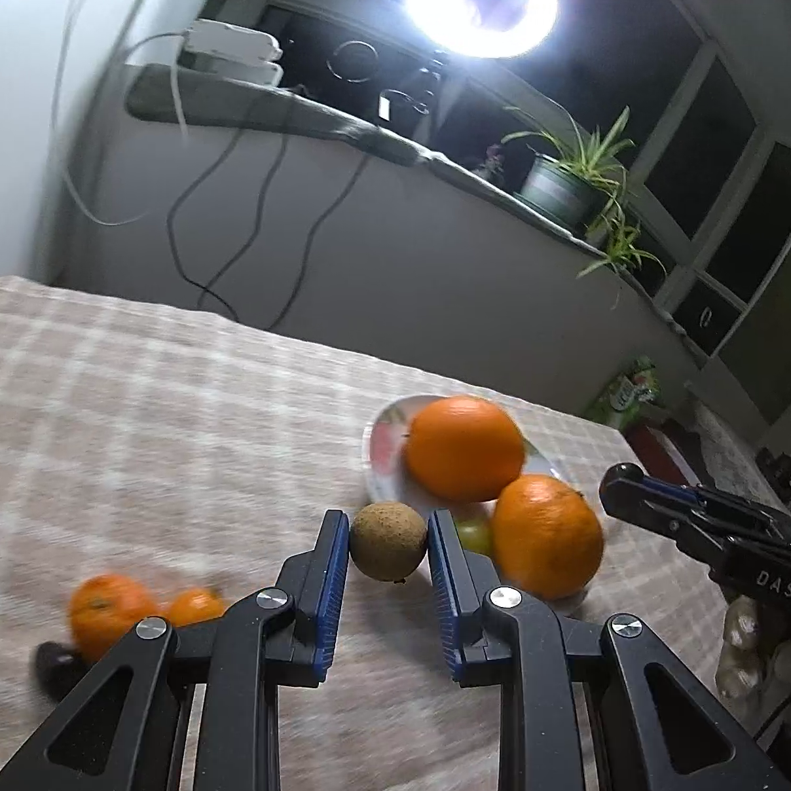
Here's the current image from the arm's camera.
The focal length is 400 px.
Q1. Of the large orange at (463, 448) and the small brown fruit at (387, 537), which sits deeper in the scene? Answer in a sentence.
A1. Comparing how far the large orange at (463, 448) and the small brown fruit at (387, 537) are from the camera, the farther is the large orange.

Q2. How wide is the large orange at (463, 448) where the fingers would close on it? A rough figure will do. Answer in a sentence.
A2. Edge to edge, the large orange at (463, 448) spans 74mm.

